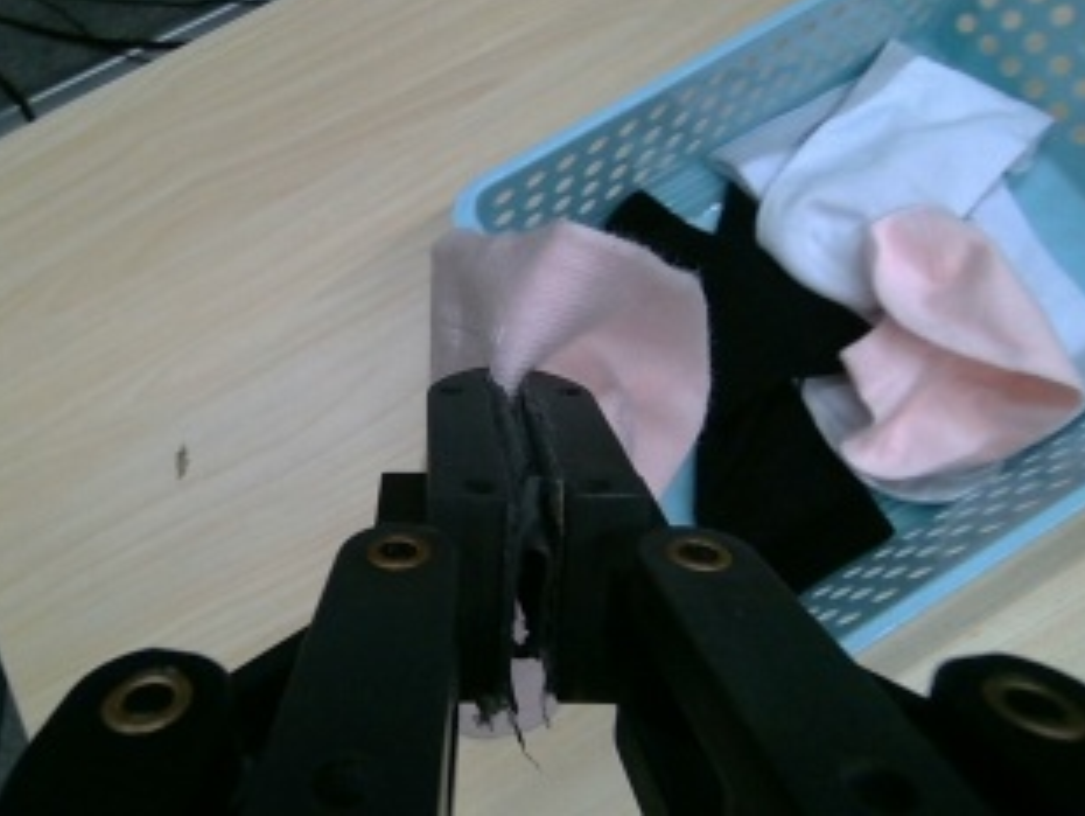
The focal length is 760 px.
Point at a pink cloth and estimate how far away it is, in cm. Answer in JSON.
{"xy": [964, 376], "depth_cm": 30.5}
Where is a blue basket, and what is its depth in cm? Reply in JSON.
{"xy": [1006, 26], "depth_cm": 35.3}
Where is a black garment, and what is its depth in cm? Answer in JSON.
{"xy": [778, 492], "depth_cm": 32.6}
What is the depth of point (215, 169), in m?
0.403
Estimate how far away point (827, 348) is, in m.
0.332
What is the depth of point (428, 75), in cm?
40.9
